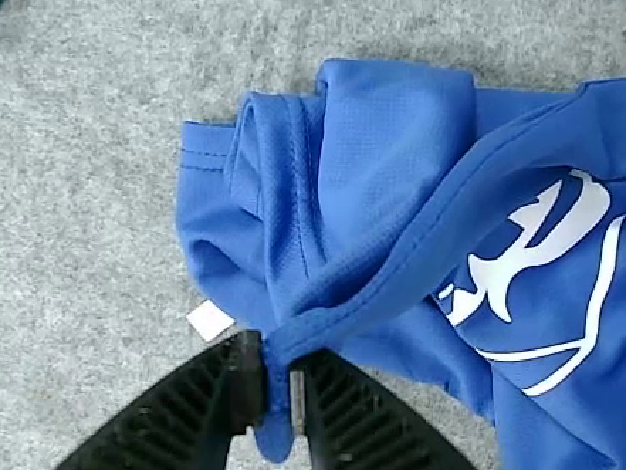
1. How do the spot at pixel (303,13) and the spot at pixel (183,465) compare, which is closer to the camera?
the spot at pixel (183,465)
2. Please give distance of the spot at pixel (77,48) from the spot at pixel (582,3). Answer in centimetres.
19.2cm
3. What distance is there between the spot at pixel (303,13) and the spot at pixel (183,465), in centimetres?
19.3cm
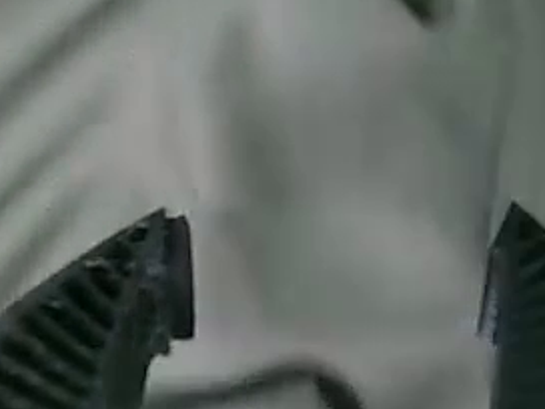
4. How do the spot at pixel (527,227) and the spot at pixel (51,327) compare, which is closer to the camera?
the spot at pixel (51,327)
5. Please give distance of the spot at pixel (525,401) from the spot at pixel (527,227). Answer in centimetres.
3.6cm
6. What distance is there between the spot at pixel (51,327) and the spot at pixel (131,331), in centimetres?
1.0cm
